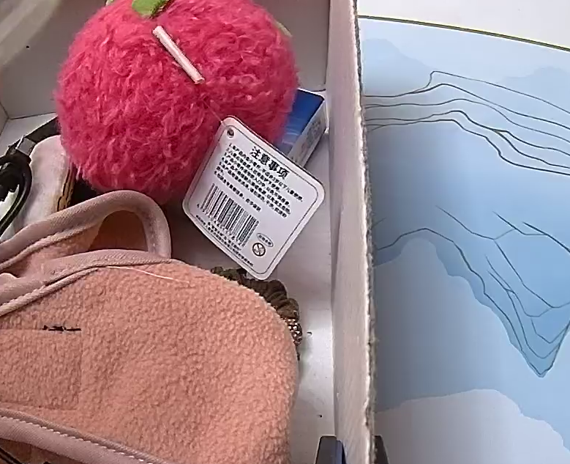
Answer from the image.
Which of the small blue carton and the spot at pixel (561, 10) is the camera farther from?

spot at pixel (561, 10)

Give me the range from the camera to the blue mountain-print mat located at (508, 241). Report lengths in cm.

21.8

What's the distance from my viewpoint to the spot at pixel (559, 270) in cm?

20.9

